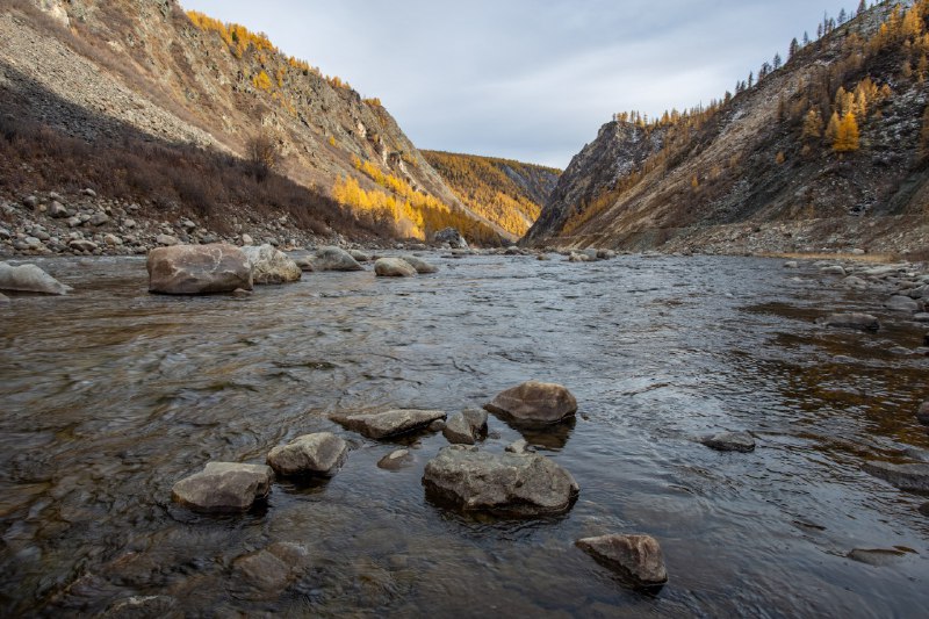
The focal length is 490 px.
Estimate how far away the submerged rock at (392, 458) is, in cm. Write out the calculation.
Edge pixels: (378, 467), (411, 452)
Physical span ≈ 28.2 cm
Apparent span = √((411 - 378)² + (467 - 452)²) = 36 px
Distance from the camera = focal length × physical span / apparent span = 490 × 28.2 / 36 = 383.8 cm
